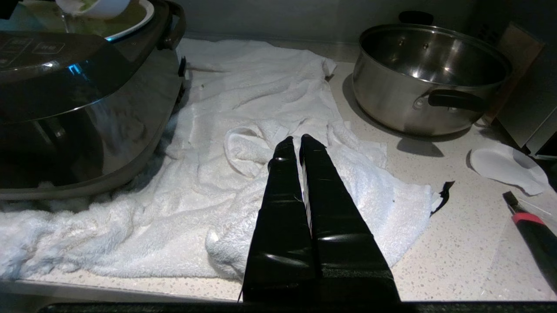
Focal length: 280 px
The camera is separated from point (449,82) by 57 cm.
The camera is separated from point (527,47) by 46 cm.
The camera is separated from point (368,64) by 48 cm.
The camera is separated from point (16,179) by 30 cm.
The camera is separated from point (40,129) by 25 cm.
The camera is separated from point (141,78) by 33 cm.
